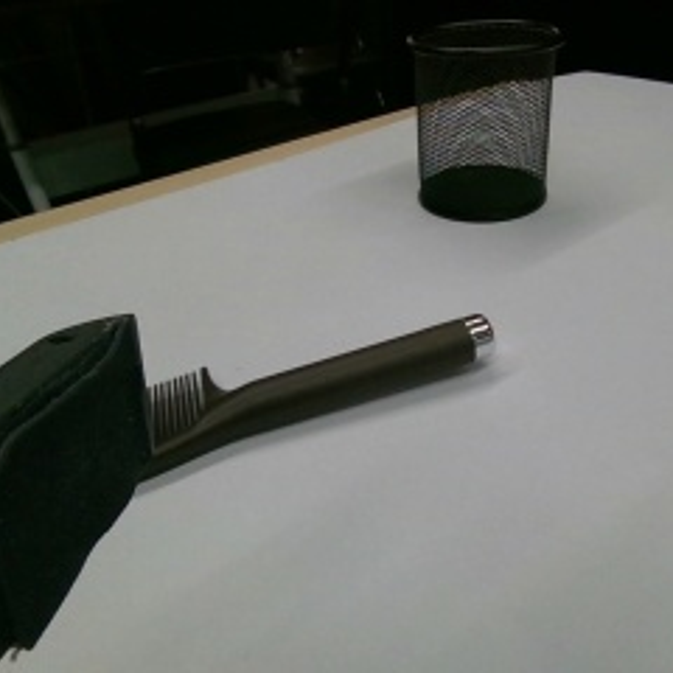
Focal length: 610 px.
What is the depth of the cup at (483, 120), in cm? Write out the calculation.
True size ≈ 7.5 cm
Endpoints: (419, 120), (548, 120)
Size in pixels = 548 - 419 = 129 px
Depth = focal length * true size / size in pixels = 610 * 7.5 / 129 = 35.5 cm
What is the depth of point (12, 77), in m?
1.403
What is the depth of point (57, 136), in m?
1.489
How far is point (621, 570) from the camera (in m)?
0.176
